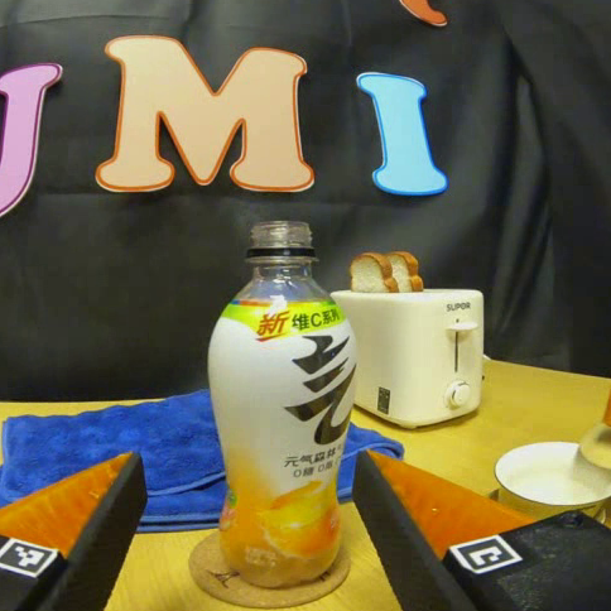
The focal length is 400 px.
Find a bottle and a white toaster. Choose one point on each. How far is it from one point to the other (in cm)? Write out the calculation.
Bottle: pixel (280, 366), depth ~ 14.2 cm
White toaster: pixel (421, 328), depth ~ 38.1 cm
Gap in the image plane ~ 16.5 cm
Depth gap = 38.1 - 14.2 = 23.9 cm
Total distance = sqrt(gap in the image plane**2 + depth gap**2) = sqrt(16.5**2 + 23.9**2) = 29.0 cm
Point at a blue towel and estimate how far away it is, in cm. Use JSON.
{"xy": [56, 444], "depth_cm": 28.7}
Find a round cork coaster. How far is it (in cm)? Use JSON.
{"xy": [219, 581], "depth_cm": 17.1}
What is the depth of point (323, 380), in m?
0.144
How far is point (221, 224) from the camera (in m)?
0.638
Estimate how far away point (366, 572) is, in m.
0.165
